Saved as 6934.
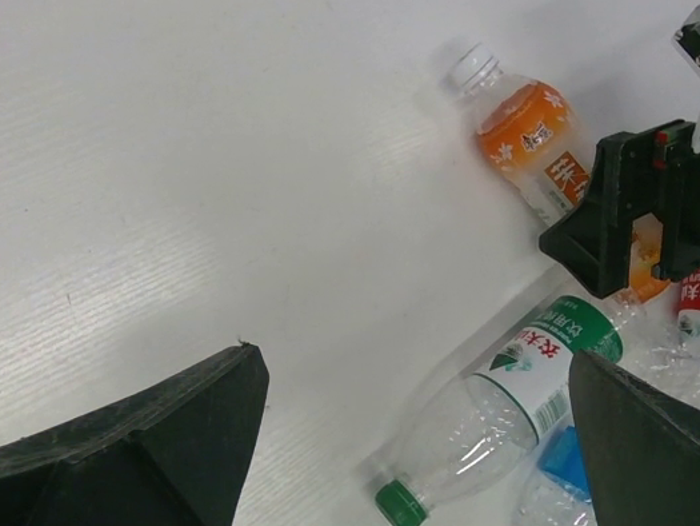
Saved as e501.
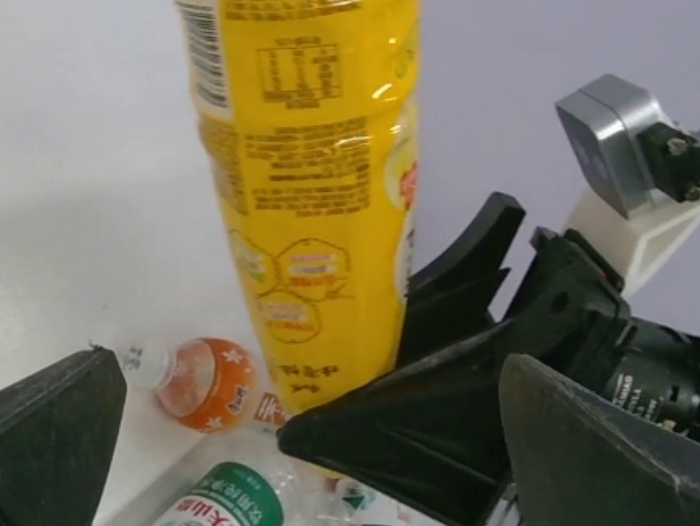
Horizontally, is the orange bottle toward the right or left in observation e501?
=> left
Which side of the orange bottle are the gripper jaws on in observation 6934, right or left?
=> left
